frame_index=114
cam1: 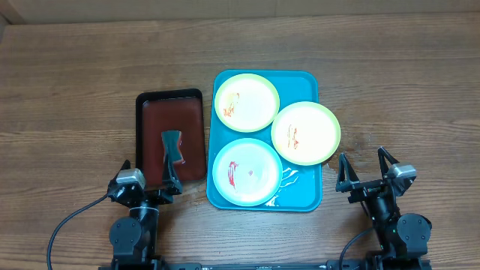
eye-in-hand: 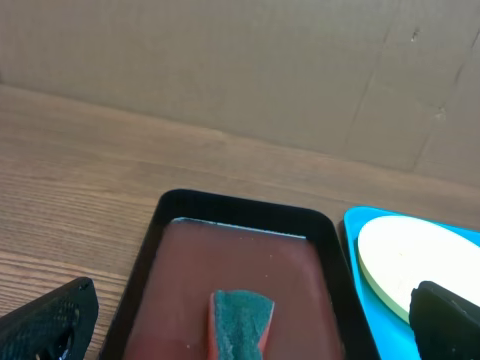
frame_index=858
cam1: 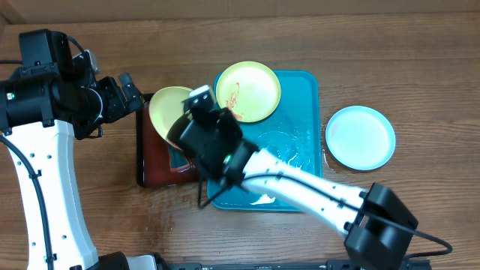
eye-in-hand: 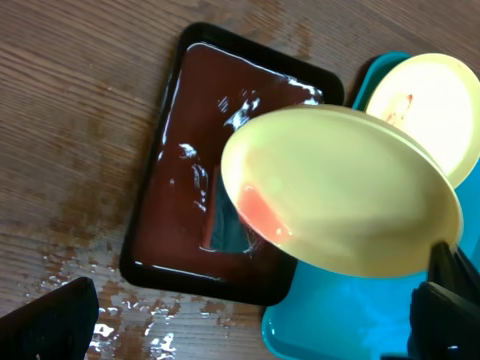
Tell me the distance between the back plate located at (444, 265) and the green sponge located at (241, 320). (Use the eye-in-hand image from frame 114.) 27.7 cm.
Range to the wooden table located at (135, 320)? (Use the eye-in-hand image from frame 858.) 37.1 cm.
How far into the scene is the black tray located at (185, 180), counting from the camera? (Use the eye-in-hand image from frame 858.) 36.3 cm.
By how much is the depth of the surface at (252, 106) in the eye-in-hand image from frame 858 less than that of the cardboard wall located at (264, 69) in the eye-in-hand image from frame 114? 16.9 cm.
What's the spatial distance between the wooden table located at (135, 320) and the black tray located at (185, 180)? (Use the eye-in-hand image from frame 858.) 16.9 cm.
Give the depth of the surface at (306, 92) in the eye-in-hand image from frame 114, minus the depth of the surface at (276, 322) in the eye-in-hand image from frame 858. 14.3 cm.
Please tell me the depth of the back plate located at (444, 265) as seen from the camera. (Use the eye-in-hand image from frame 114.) 37.6 cm.
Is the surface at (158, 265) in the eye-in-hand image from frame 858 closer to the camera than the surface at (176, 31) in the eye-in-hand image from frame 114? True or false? True.
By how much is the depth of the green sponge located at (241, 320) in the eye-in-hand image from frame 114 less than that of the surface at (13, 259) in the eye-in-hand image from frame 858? 9.0 cm.
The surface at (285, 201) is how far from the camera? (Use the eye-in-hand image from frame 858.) 27.0 cm.
